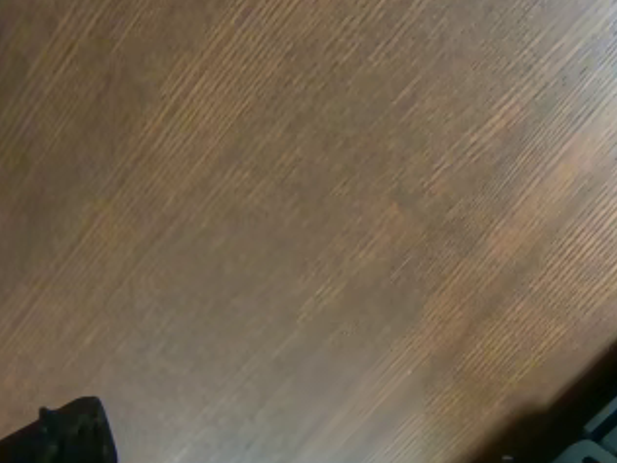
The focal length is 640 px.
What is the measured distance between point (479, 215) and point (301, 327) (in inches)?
4.11

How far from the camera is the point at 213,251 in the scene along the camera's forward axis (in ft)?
1.03

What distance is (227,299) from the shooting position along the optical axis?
322 millimetres

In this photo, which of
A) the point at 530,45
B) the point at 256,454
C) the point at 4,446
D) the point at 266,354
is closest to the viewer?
the point at 4,446

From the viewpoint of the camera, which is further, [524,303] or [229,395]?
[229,395]

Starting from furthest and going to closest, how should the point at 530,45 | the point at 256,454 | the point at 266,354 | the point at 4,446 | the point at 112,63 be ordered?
the point at 256,454 > the point at 266,354 > the point at 112,63 > the point at 530,45 > the point at 4,446

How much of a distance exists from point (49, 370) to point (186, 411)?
7.1 cm

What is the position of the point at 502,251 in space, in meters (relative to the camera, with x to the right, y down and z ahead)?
(0.093, 0.009, 0.292)

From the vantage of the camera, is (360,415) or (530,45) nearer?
(530,45)

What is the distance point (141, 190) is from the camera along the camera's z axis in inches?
12.02

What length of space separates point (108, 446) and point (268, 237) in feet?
0.67

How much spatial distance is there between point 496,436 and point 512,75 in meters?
0.19

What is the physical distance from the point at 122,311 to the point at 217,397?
6.6 cm

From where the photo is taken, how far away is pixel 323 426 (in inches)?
13.56

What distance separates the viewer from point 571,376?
0.31m

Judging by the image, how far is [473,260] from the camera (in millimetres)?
296

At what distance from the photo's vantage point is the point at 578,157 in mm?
269

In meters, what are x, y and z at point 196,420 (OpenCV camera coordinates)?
(-0.057, 0.099, 0.353)

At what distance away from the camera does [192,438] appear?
0.36 metres

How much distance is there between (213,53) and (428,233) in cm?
12.4

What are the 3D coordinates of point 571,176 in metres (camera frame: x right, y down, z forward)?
(0.120, -0.025, 0.273)

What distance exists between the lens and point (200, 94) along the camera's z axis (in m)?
0.28
